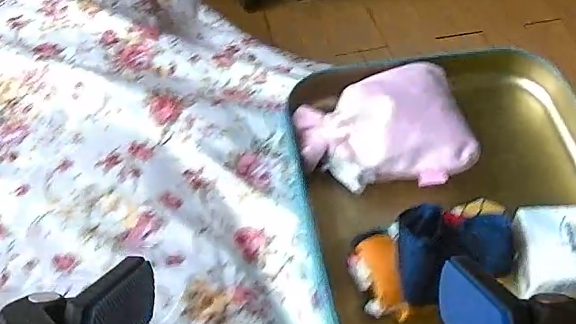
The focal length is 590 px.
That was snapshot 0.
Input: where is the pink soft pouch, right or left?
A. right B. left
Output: A. right
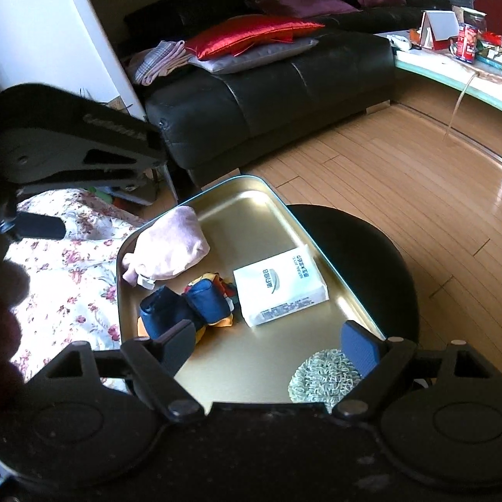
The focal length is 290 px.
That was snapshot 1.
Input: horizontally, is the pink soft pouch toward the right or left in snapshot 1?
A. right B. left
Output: B. left
